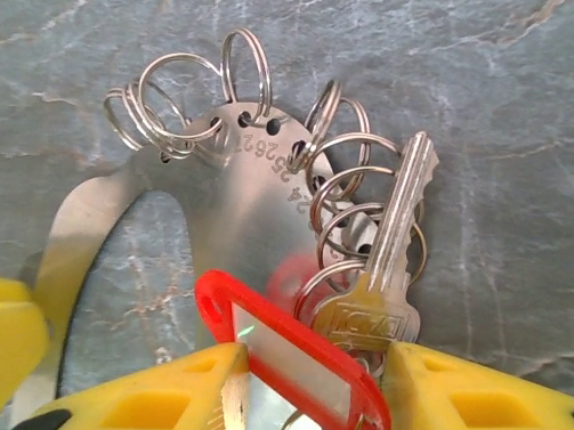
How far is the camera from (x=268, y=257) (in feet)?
0.353

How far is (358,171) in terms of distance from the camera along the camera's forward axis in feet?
0.325

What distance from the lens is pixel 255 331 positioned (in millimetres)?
90

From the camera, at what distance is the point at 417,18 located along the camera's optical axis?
94 millimetres

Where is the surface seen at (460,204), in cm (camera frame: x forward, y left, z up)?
(9.0, -3.6, 0.2)

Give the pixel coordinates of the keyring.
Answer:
[228, 212]

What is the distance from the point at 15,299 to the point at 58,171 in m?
0.044

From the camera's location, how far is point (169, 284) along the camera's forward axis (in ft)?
0.424

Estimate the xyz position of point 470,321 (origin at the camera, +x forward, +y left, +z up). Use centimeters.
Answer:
(8.9, -3.7, -2.2)

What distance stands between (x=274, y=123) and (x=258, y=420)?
0.233 ft

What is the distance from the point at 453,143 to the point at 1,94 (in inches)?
6.55

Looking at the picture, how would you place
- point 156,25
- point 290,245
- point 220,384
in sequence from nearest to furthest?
1. point 220,384
2. point 290,245
3. point 156,25

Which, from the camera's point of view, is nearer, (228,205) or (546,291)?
(546,291)

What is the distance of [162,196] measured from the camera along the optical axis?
131 millimetres

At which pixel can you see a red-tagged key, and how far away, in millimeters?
(292,354), 85 millimeters

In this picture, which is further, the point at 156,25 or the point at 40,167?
the point at 40,167

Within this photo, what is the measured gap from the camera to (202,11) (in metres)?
0.124

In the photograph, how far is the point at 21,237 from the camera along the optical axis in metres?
0.164
